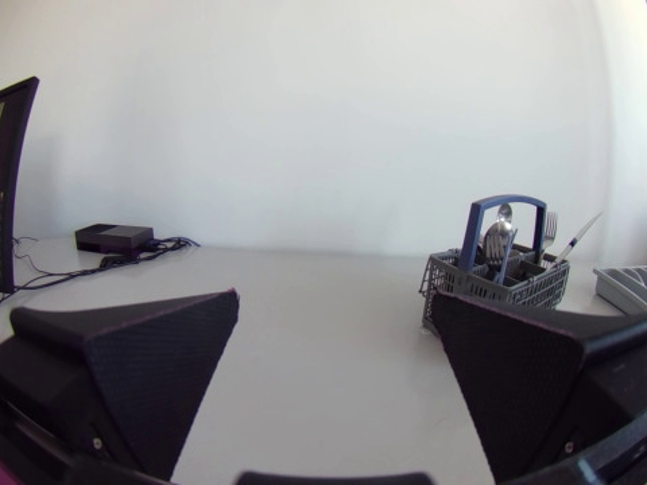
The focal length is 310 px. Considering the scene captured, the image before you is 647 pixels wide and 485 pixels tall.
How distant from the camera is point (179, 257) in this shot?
28.43 inches

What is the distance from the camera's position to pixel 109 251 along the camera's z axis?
27.11 inches

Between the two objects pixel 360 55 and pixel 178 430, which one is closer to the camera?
pixel 178 430

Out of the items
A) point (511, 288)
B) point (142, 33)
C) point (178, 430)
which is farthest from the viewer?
point (142, 33)

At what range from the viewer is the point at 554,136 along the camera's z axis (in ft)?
2.300

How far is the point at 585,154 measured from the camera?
703 mm

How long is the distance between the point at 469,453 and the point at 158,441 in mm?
280

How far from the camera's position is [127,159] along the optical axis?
0.789 metres

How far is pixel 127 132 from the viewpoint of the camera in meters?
0.767

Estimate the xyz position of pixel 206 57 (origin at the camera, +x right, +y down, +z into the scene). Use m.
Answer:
(-0.336, -0.514, 0.701)

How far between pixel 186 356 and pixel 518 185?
3.036 feet

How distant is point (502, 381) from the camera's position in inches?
2.63

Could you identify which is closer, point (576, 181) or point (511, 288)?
point (511, 288)

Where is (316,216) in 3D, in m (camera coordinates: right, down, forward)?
(-0.020, -0.069, 0.803)

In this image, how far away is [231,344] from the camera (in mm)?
397

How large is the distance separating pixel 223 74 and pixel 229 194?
33.8cm

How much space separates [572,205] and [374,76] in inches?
29.79

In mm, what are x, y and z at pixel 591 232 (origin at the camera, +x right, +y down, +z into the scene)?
(935, -13, 768)

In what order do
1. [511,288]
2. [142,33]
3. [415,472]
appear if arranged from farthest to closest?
[142,33] → [511,288] → [415,472]

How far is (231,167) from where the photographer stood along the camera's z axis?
781 millimetres

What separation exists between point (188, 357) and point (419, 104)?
0.802m

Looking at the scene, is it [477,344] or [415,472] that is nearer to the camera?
[477,344]

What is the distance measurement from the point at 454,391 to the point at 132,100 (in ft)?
3.473
